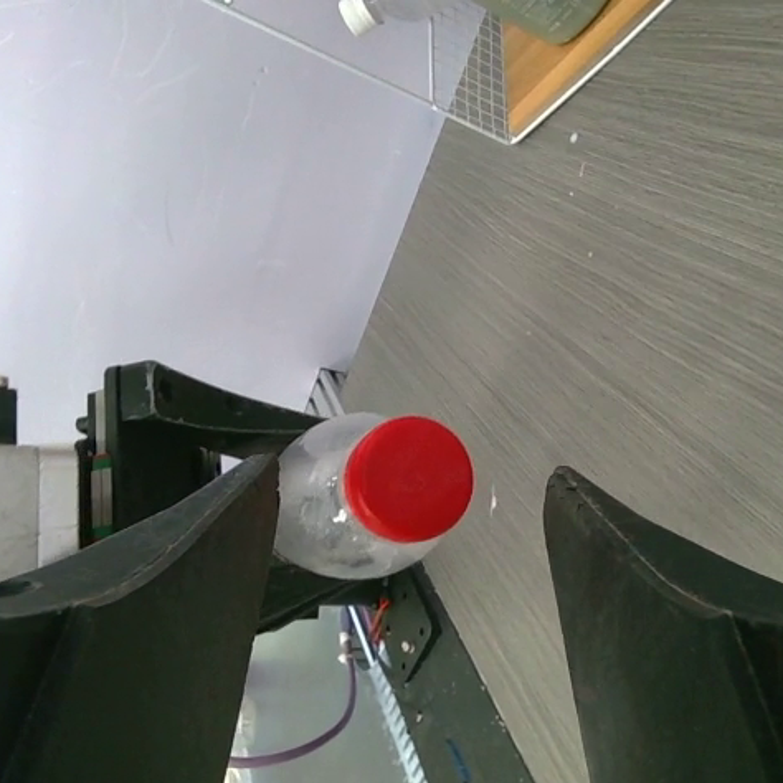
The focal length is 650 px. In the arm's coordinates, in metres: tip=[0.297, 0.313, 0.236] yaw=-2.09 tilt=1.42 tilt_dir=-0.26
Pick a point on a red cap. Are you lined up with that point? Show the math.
Red cap: at (408, 471)
Spot straight below the gripper: (467, 484)
Offset right in the image ≈ -0.007 m
Offset up in the image ≈ 0.003 m
Image right, in the arm's axes = (cos(yaw), sin(yaw)) = (cos(-2.09), sin(-2.09)) = (-0.496, -0.868)
Image up, in the arm's axes = (-sin(yaw), cos(yaw)) = (0.868, -0.496)
Move = offset right · image right + offset up · image up = -0.007 · (-0.496, -0.868) + 0.003 · (0.868, -0.496) = (0.006, 0.005) m
New position = tip + move = (0.297, 0.313) + (0.006, 0.005) = (0.303, 0.318) m
Distance to move = √(0.006² + 0.005²) = 0.008 m
Lined up (within 0.02 m)? 0.008 < 0.02, so yes
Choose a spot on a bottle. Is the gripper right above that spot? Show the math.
Bottle: at (372, 486)
Spot straight below the gripper: (467, 484)
Offset right in the image ≈ -0.011 m
Offset up in the image ≈ -0.001 m
Image right, in the arm's axes = (cos(yaw), sin(yaw)) = (cos(-2.09), sin(-2.09)) = (-0.496, -0.868)
Image up, in the arm's axes = (-sin(yaw), cos(yaw)) = (0.868, -0.496)
Move = offset right · image right + offset up · image up = -0.011 · (-0.496, -0.868) + (-0.001) · (0.868, -0.496) = (0.005, 0.010) m
New position = tip + move = (0.297, 0.313) + (0.005, 0.010) = (0.302, 0.323) m
Distance to move = √(0.005² + 0.010²) = 0.011 m
Lined up (within 0.02 m)? 0.011 < 0.02, so yes
